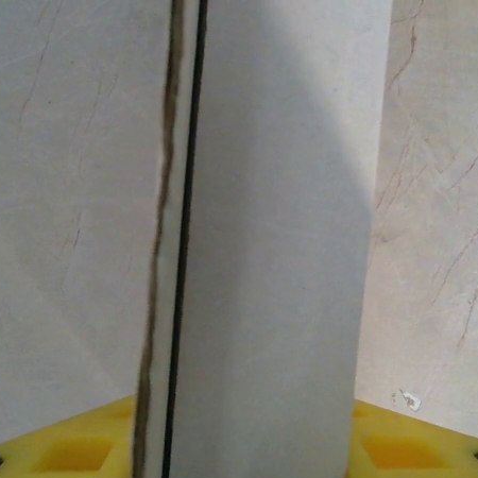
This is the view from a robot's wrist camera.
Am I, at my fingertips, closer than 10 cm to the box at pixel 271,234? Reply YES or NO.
YES
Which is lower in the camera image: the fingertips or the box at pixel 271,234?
the fingertips
